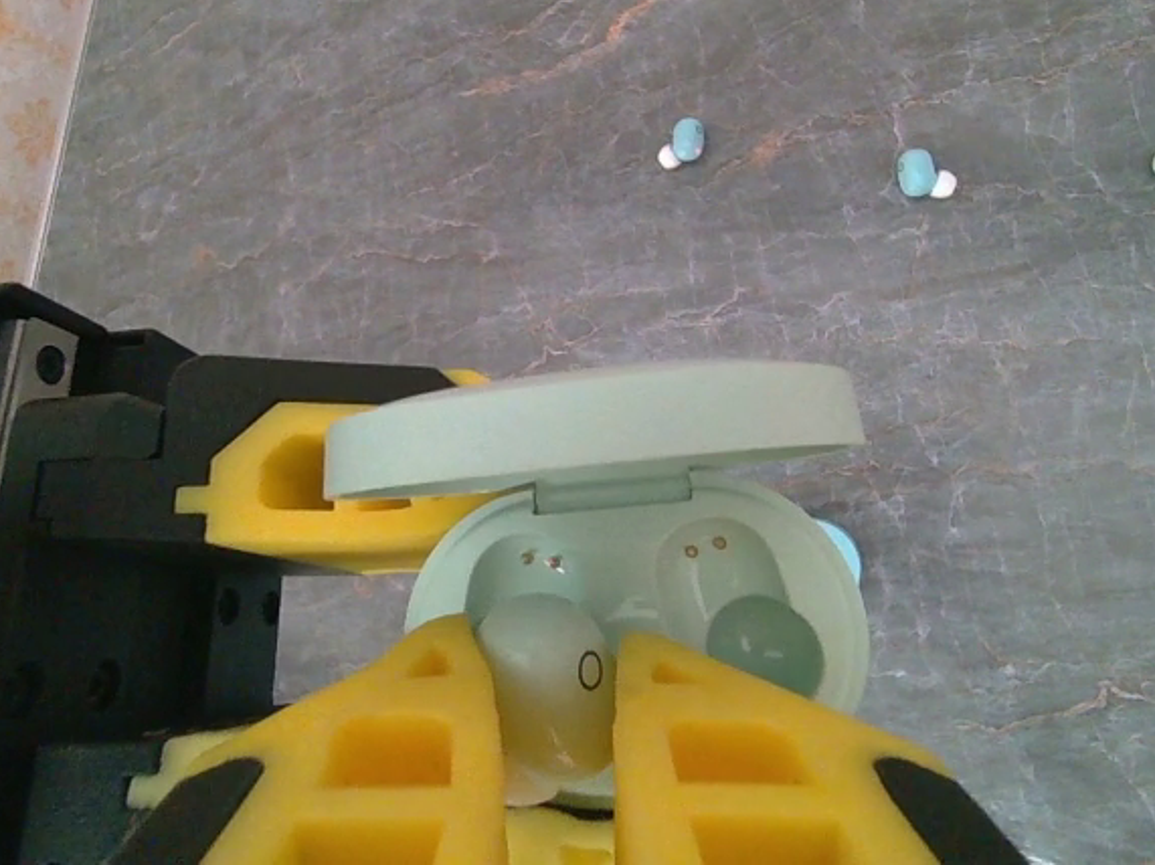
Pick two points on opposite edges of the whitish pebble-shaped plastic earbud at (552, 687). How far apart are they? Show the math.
Real size ≈ 1.9 cm
Opposite edges: (536, 595), (569, 782)
Size in pixels = √((569 − 536)² + (782 − 595)²) = 190 px
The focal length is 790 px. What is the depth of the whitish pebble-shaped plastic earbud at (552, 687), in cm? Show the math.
Distance = focal length × real size ÷ size in pixels = 790 × 1.9 ÷ 190 = 7.9 cm
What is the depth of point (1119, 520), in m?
0.319
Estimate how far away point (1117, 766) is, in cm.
31.0
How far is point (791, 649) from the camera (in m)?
0.098
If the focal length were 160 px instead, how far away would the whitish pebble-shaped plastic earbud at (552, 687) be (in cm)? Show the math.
Distance = focal length × real size ÷ size in pixels = 160 × 1.9 ÷ 190 = 1.6 cm
